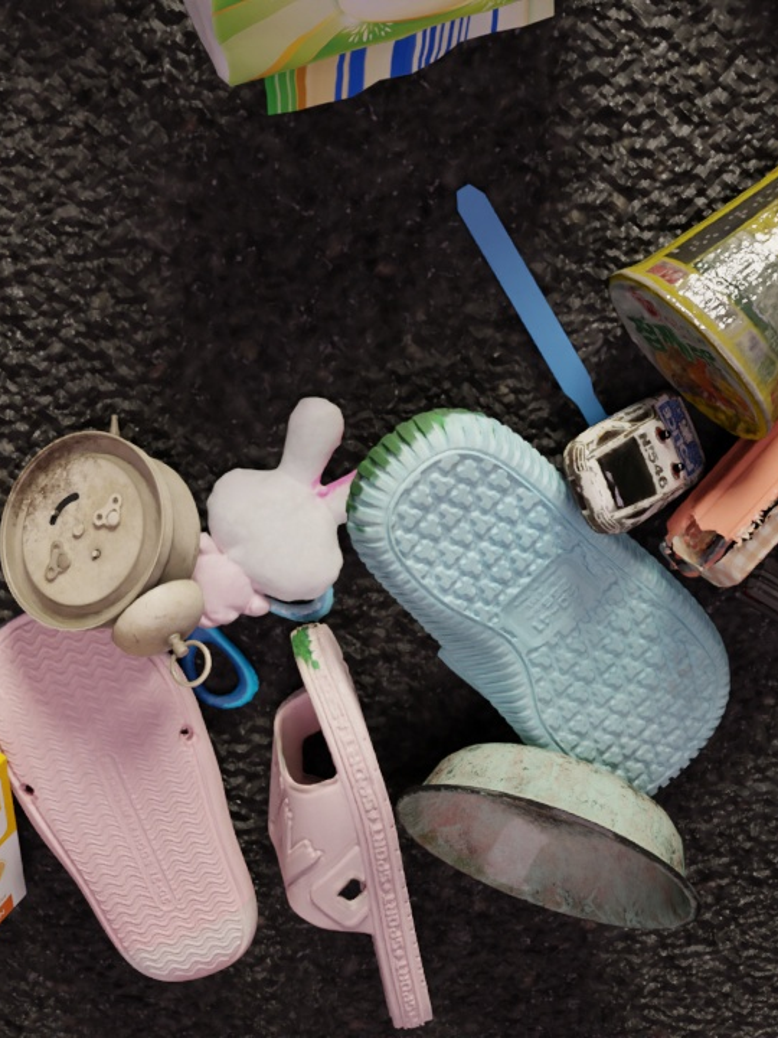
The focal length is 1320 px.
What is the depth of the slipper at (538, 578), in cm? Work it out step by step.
Edges: (380, 439), (697, 756)
Physical size across the view ≈ 22.0 cm
Size in the image = sqrt((697 - 380)^2 + (756 - 439)^2) = 448 px
Distance from the camera = focal length * physical size / size in the image = 1320 * 22.0 / 448 = 64.8 cm
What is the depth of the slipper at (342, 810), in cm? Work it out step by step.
Edges: (296, 628), (401, 1029)
Physical size across the view ≈ 21.5 cm
Size in the image = sqrt((401 - 296)^2 + (1029 - 628)^2) = 415 px
Distance from the camera = focal length * physical size / size in the image = 1320 * 21.5 / 415 = 68.4 cm
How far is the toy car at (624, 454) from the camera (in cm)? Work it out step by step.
Edges: (574, 496), (697, 434)
Physical size across the view ≈ 6.3 cm
Size in the image = sqrt((697 - 574)^2 + (496 - 434)^2) = 138 px
Distance from the camera = focal length * physical size / size in the image = 1320 * 6.3 / 138 = 60.3 cm
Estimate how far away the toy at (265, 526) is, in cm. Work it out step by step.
Edges: (306, 397), (274, 615)
Physical size across the view ≈ 10.8 cm
Size in the image = sqrt((306 - 274)^2 + (615 - 397)^2) = 220 px
Distance from the camera = focal length * physical size / size in the image = 1320 * 10.8 / 220 = 64.8 cm
